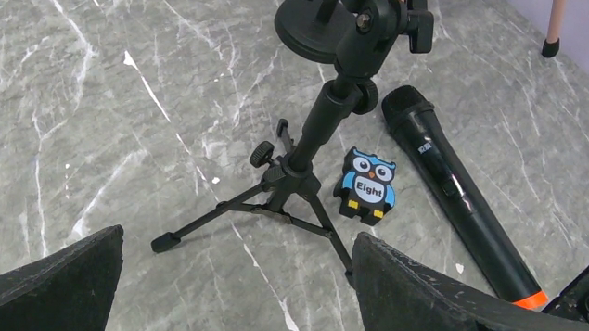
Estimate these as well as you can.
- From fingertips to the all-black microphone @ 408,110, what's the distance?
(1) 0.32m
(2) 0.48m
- (1)
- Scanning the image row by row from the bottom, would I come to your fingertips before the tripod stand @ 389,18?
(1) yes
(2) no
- (1)
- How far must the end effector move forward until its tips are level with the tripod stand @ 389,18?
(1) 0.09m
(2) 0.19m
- (1)
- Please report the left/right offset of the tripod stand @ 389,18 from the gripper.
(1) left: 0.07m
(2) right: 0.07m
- (2)
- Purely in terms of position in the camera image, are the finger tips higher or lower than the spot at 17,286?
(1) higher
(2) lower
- (1)
